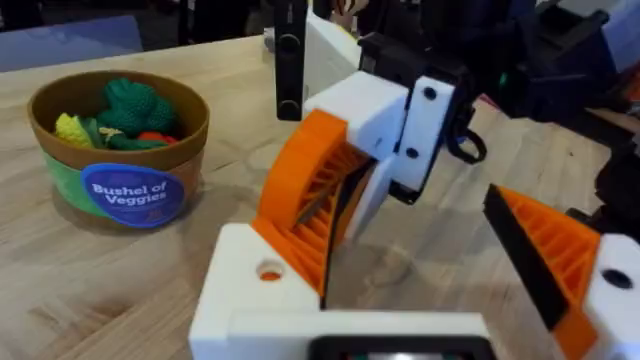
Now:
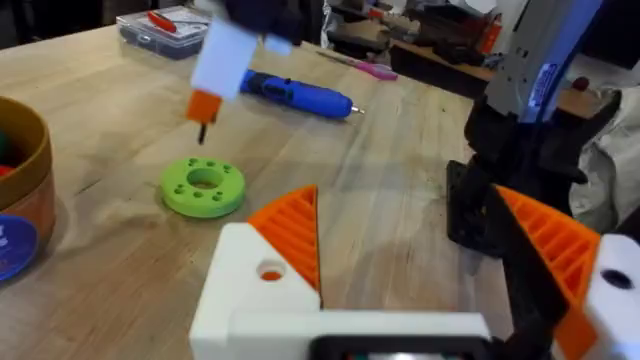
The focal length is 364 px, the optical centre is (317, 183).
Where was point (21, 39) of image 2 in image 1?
[180, 41]
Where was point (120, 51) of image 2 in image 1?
[262, 57]
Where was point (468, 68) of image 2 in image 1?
[610, 115]
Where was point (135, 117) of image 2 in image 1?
[266, 115]
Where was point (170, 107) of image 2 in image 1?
hidden
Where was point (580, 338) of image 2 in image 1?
on the gripper
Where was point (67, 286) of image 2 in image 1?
[196, 243]
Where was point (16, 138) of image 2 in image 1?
[183, 117]
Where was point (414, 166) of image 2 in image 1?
hidden
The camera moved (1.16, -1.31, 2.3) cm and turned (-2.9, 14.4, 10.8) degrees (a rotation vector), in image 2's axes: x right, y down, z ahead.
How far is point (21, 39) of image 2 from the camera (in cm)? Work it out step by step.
Match in image 1: (180, 41)
Lens distortion: small
With the camera's turn undone = (180, 41) rotated by (2.9, -14.4, -10.8) degrees = (25, 38)
Shift in x = 25 - 21 = 4 px, too small to triangulate
Depth ≈ 224.2 cm
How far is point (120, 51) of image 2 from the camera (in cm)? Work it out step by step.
Match in image 1: (262, 57)
Lens distortion: small
With the camera's turn undone = (262, 57) rotated by (2.9, -14.4, -10.8) degrees = (133, 48)
Shift in x = 133 - 120 = 13 px
Pixels from centre = 133 - 317 = -184 px
Depth = (focal length * move right - pixels from centre * move ahead) / shift = (364 * 1.16 - (-184) * 2.3) / 13 = (422.24 - (-423.2)) / 13 = 845.44 / 13 = 65.0 cm
